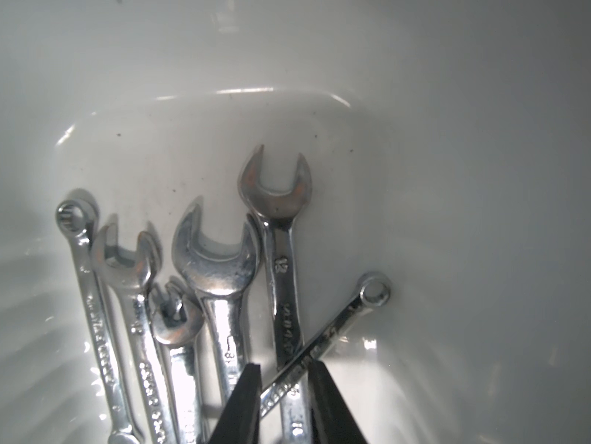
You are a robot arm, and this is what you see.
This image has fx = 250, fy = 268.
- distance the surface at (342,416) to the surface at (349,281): 48 mm
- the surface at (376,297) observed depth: 106 mm
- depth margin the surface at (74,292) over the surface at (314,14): 21 mm
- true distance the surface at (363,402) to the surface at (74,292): 142 mm
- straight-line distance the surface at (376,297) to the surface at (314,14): 101 mm
